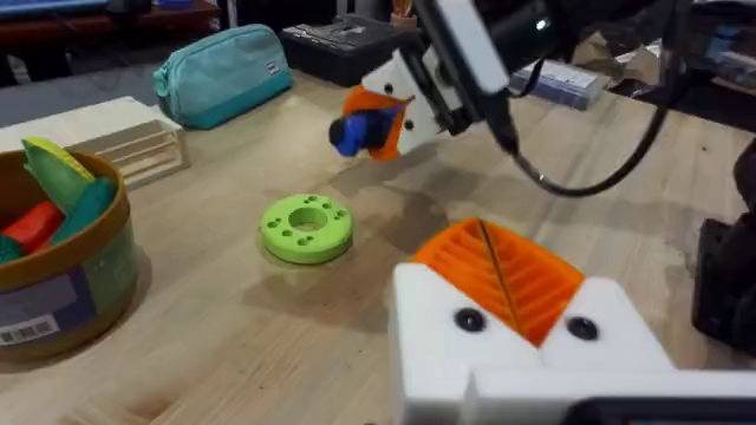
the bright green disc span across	0.09 metres
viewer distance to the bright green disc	0.44 metres
